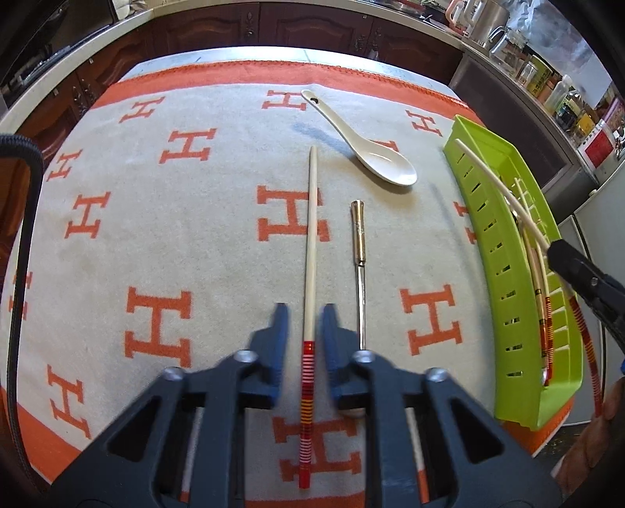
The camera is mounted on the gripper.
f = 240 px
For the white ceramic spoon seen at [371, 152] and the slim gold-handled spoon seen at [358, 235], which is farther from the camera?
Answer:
the white ceramic spoon
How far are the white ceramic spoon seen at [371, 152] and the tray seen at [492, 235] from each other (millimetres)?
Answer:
125mm
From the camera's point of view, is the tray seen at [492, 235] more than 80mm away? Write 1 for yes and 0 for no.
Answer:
1
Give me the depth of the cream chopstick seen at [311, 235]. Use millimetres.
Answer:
151mm
